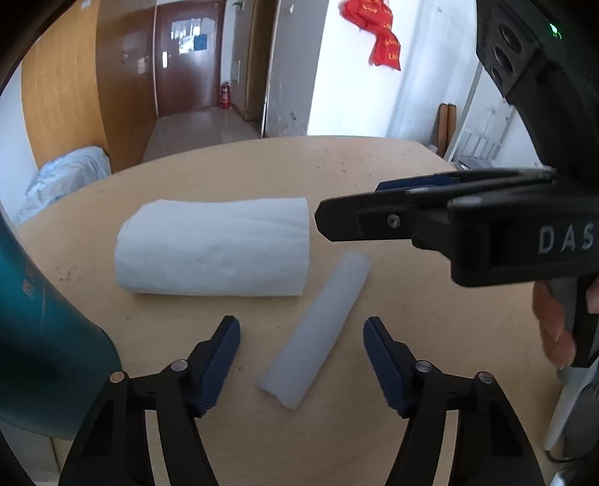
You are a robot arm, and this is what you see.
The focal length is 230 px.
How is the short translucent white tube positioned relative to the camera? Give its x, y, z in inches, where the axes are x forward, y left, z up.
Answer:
[4.7, -0.4, -1.5]
